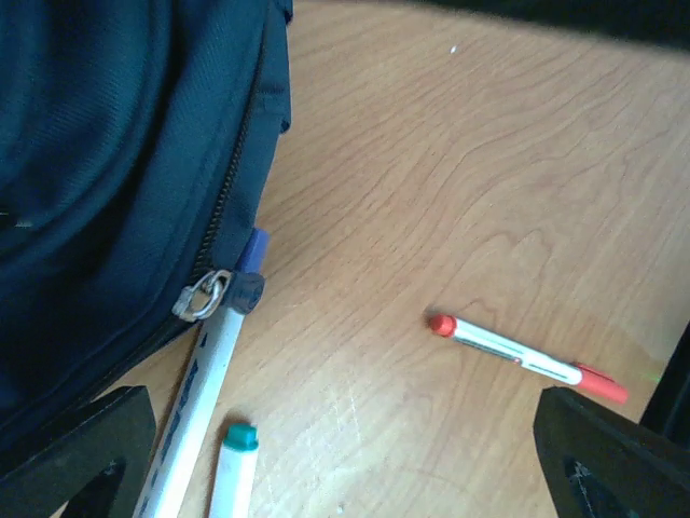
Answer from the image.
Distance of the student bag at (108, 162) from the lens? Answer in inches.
Roughly 3.6 in from the viewpoint.
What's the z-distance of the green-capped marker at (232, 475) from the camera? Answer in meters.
Maybe 0.141 m.
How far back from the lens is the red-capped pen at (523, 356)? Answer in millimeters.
It's about 209 mm away.
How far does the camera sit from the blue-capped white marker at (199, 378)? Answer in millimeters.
Maybe 138 mm.
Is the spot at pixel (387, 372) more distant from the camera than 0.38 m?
No
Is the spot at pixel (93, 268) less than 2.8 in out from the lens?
No
